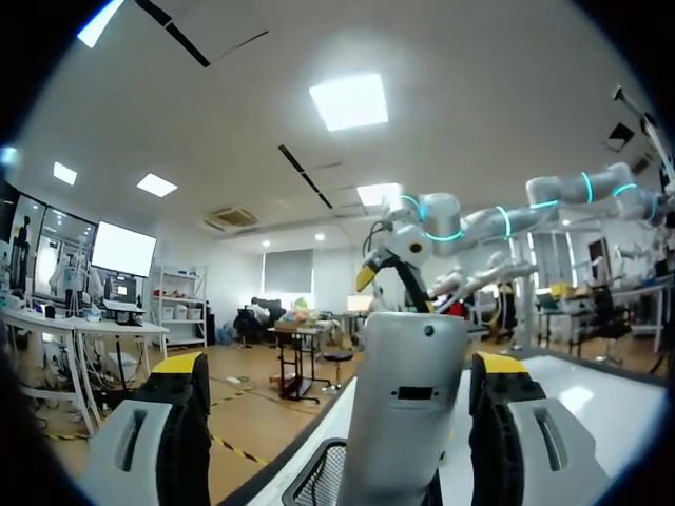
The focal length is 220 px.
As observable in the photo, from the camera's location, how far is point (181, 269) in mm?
3789

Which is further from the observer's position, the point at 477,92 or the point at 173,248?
the point at 173,248

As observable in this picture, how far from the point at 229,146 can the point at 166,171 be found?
3.858 ft

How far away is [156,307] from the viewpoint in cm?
302.6

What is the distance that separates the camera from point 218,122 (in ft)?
5.451

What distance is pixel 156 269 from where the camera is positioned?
3136 millimetres

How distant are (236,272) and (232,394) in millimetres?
3881

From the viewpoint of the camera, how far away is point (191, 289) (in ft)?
13.306

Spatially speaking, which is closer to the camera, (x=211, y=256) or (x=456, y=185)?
(x=456, y=185)

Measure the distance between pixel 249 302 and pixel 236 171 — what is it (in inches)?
147.92

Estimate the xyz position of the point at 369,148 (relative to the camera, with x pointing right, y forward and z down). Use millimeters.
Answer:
(304, 2293, -1281)

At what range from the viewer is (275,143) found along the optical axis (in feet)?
7.007

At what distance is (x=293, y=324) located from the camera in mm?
2038

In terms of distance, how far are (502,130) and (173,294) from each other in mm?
5721

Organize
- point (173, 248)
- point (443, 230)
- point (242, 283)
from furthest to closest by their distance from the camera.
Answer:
point (242, 283)
point (173, 248)
point (443, 230)

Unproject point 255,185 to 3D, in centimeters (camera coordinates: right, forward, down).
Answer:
(-125.1, 291.1, -109.3)

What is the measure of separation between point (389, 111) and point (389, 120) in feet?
0.418

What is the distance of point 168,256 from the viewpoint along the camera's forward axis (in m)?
3.498

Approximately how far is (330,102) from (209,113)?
3.878 ft

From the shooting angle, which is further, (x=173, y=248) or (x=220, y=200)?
(x=173, y=248)

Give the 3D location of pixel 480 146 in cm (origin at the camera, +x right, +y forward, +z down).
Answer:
(163.7, 202.9, -137.0)

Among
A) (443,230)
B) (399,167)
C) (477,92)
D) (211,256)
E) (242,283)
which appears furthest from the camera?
(242,283)

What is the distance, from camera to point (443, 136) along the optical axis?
200.2cm
